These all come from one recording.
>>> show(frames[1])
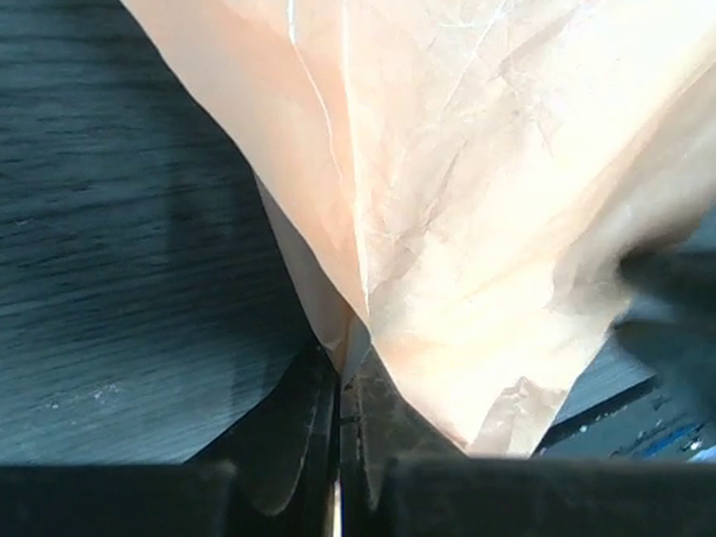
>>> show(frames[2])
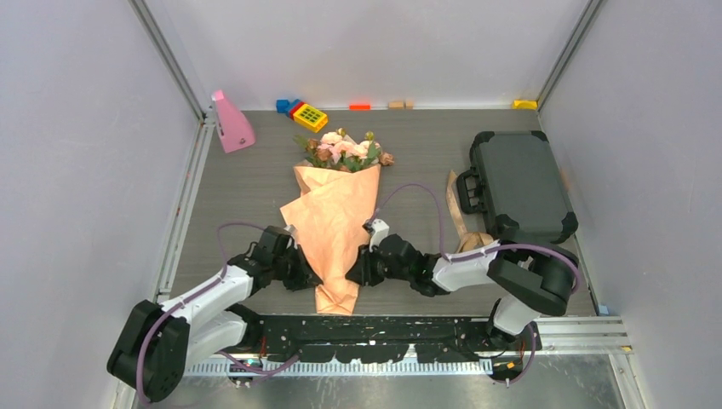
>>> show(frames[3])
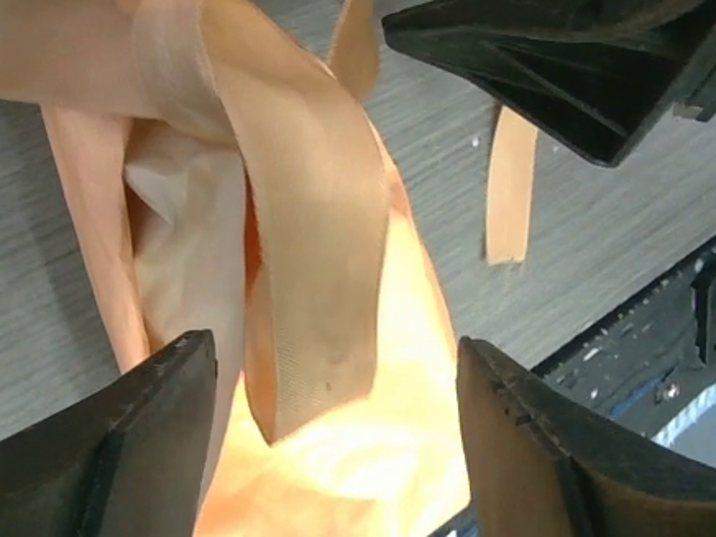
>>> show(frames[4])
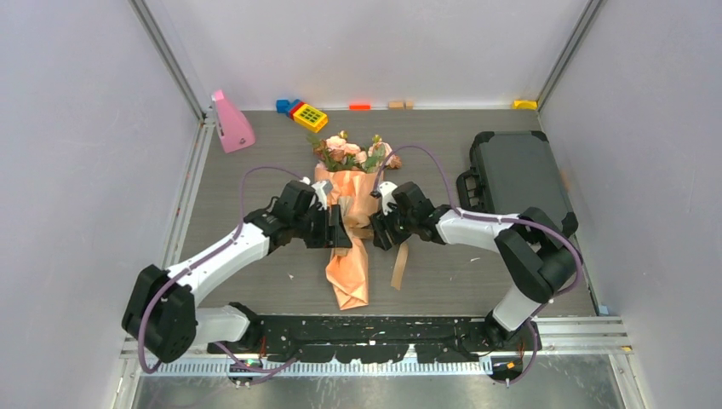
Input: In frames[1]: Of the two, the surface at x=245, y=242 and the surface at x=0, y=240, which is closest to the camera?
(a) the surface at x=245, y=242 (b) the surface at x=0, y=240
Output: (b) the surface at x=0, y=240
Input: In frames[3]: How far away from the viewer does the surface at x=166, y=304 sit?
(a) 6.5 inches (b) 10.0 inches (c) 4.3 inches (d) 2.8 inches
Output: (a) 6.5 inches
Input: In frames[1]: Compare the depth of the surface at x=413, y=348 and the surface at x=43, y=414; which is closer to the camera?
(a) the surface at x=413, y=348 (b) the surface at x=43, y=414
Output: (b) the surface at x=43, y=414
